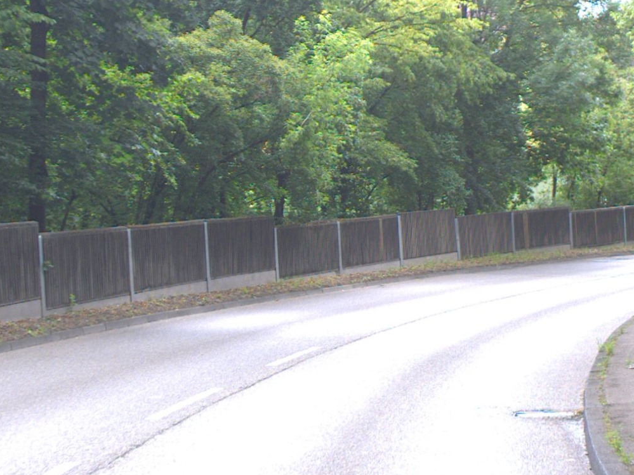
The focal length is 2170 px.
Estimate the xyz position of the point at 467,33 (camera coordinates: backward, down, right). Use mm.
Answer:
(-50193, -4673, 3457)

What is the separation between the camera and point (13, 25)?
27.3 m

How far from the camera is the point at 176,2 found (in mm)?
31266

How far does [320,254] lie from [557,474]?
89.3 feet

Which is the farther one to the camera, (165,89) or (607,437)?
(165,89)

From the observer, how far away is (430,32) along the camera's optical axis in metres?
46.5

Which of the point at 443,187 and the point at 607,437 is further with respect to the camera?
the point at 443,187

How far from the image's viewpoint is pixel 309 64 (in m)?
38.8

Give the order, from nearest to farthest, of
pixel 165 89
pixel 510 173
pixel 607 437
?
1. pixel 607 437
2. pixel 165 89
3. pixel 510 173

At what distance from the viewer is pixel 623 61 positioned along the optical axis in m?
57.5

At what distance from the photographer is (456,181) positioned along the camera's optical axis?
51.3 metres

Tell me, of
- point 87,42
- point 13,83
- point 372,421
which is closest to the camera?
point 372,421

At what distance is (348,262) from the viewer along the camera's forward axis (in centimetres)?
4242

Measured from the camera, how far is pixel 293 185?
42716 mm

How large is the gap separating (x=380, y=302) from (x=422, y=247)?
1119cm

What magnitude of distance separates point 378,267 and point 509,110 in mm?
10948

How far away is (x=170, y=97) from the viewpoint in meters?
31.1

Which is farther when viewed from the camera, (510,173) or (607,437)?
(510,173)

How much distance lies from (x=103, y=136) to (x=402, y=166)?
21.1 m

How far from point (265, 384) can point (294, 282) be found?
18.7m

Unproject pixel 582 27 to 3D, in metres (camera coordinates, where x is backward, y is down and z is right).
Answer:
(-55.10, -5.26, 6.68)

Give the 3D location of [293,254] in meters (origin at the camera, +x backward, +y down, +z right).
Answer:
(-39.17, 0.31, -0.42)

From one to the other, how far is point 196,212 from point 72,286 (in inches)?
452
